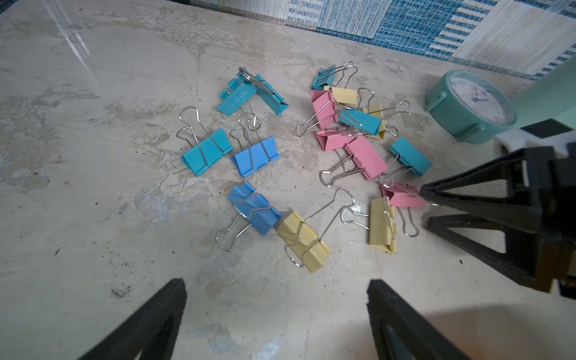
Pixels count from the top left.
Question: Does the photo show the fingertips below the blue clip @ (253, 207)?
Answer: yes

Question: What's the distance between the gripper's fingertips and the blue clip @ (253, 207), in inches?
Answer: about 4 inches

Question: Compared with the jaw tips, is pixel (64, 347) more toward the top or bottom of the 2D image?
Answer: bottom

